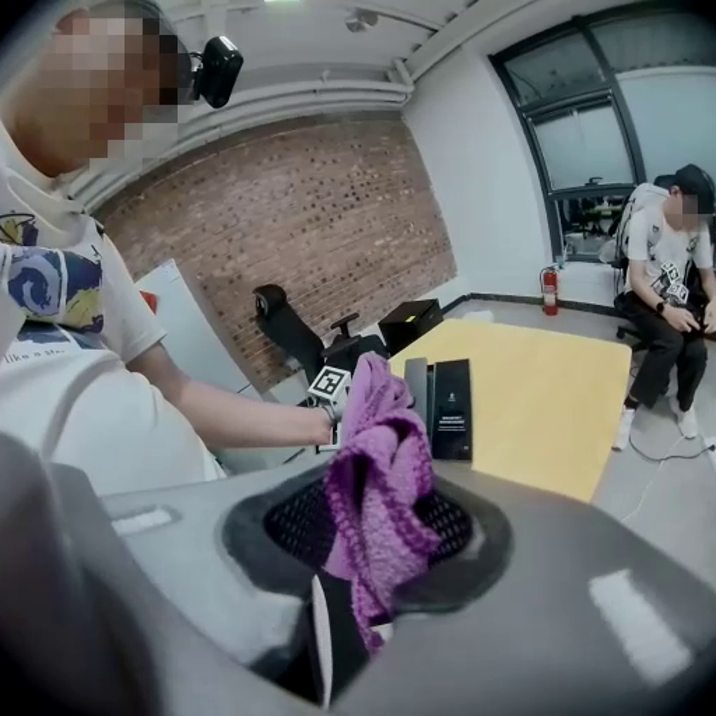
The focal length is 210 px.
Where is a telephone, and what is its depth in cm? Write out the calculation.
Pixel: (450, 410)
Opposite edges: (428, 410), (470, 410)
Apparent size = 470 - 428 = 42 px
Actual size ≈ 7.0 cm
Depth = focal length · actual size / apparent size = 210 · 7.0 / 42 = 35.0 cm
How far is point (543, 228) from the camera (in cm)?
138.9
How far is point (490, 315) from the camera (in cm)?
127.6
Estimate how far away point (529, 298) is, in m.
1.820
